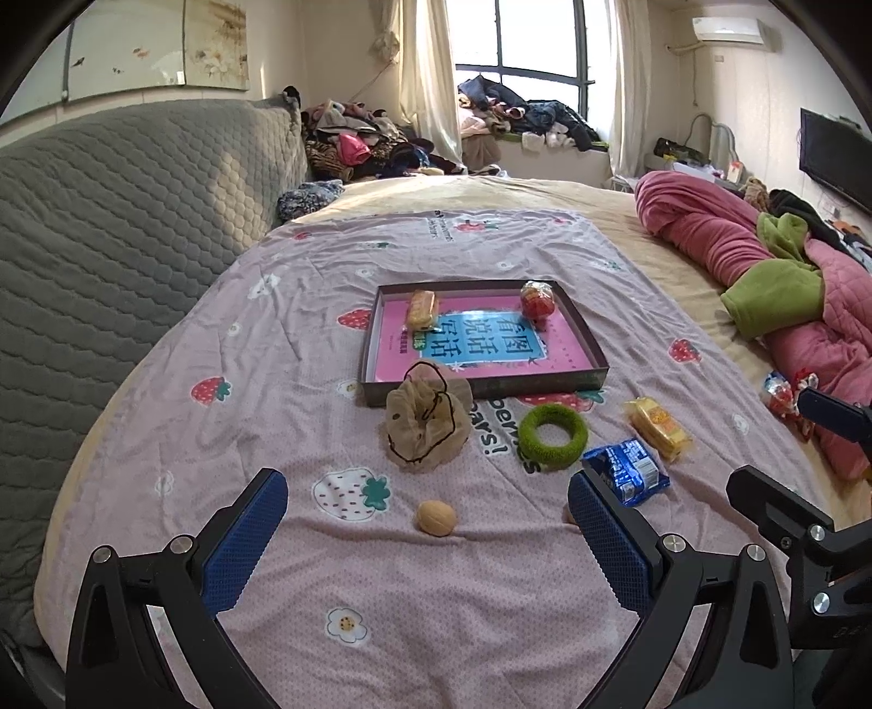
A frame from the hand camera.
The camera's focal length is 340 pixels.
- If a label said the tan scrunchie at (428, 422) is shorter than the walnut at (436, 517), would the label be inaccurate? Format: JSON
- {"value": "yes"}
- Hauling the yellow cake at (657, 428) over to the small cake at (422, 307), which side of the yellow cake at (657, 428) is the trailing side, right or left? Format: JSON
- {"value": "right"}
- If the yellow cake at (657, 428) tows the walnut at (436, 517) behind it, which way is the pair heading in the image, right or left? Format: JSON
- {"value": "right"}
